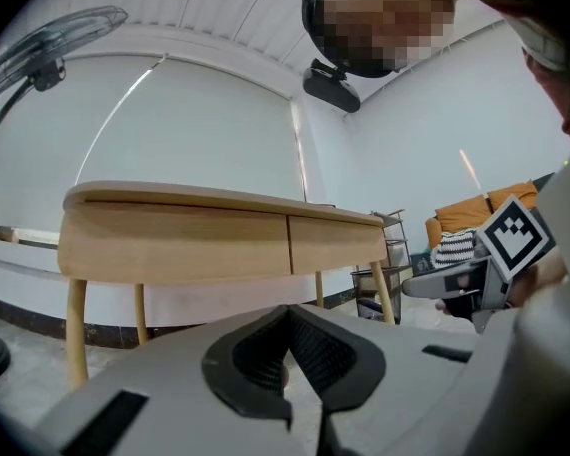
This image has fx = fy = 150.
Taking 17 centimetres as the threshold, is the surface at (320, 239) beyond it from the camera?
yep
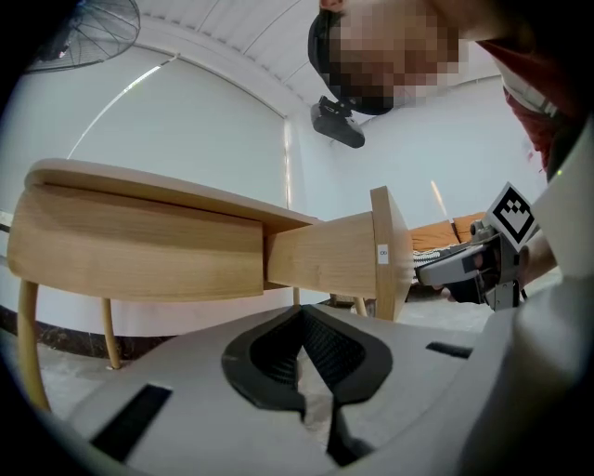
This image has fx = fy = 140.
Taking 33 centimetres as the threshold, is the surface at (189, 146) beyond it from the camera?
yep
